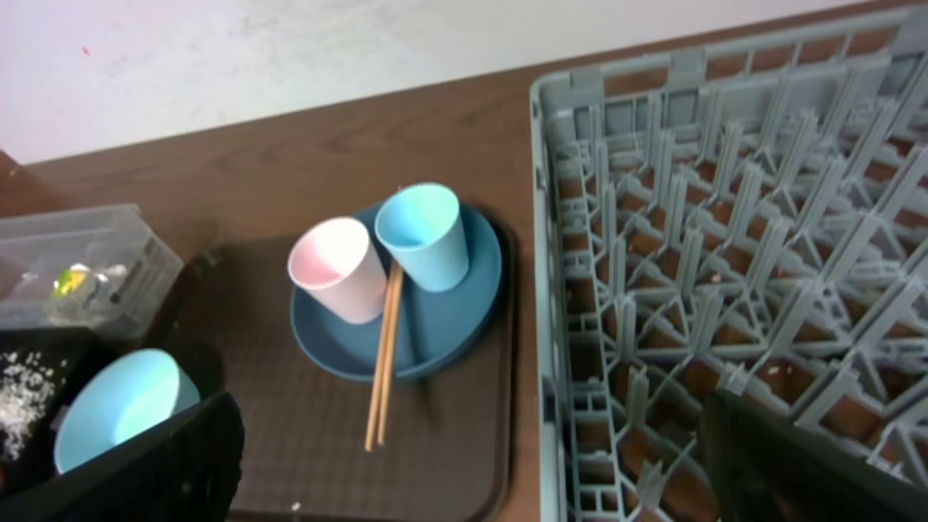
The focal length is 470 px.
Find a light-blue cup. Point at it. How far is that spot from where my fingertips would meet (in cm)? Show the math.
Where the fingertips would meet: pixel (458, 431), depth ≈ 9.5 cm
Light-blue cup: pixel (416, 224), depth ≈ 45.1 cm
Ahead = object depth − fingertip depth = 45.1 − 9.5 = 35.6 cm
Right of the fingertips ≈ -4.1 cm
Down from the fingertips ≈ -6.8 cm
Total distance = √(ahead² + right² + down²) = √(35.6² + (-4.1)² + (-6.8)²) = 36.5 cm
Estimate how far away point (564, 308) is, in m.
0.396
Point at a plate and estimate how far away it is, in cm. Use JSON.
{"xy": [442, 318], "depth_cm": 44.1}
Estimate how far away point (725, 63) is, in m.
0.453
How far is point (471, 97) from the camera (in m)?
0.653
